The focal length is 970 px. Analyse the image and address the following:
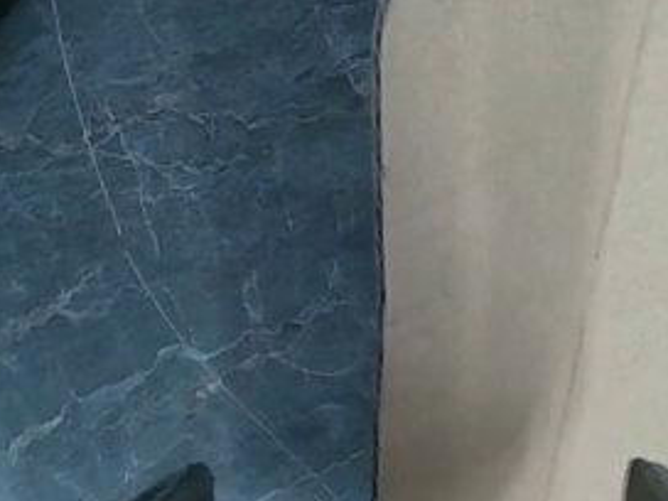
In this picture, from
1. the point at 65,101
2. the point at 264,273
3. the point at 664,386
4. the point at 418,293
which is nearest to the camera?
the point at 418,293

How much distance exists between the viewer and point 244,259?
0.225m

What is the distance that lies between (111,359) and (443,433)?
104mm

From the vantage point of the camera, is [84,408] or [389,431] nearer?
[389,431]

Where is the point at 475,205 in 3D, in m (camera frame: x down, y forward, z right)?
(-0.005, 0.118, 0.017)

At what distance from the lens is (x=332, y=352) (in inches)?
9.41

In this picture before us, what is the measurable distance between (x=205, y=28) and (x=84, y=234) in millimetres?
50

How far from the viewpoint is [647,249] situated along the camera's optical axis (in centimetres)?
15.9

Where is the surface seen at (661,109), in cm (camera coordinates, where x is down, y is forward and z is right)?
(-2.1, 14.4, 5.0)

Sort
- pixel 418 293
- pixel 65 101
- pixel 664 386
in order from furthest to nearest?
1. pixel 65 101
2. pixel 664 386
3. pixel 418 293

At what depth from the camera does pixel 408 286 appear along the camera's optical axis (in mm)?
116

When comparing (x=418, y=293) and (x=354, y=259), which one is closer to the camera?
(x=418, y=293)

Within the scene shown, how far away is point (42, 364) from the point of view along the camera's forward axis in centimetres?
20.8

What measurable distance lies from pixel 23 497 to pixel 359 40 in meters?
0.127

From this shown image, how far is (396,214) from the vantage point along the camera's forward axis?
109 millimetres

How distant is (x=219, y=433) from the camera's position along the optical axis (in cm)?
22.9

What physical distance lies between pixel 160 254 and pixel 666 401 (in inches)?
4.40

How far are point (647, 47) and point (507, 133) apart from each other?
0.110 ft

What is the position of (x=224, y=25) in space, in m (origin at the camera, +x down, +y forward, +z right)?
(-0.047, 0.215, -0.023)

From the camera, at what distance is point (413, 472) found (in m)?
0.129

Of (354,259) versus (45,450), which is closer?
(45,450)

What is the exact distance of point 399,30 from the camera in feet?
0.322

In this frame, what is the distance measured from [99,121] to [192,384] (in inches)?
2.42
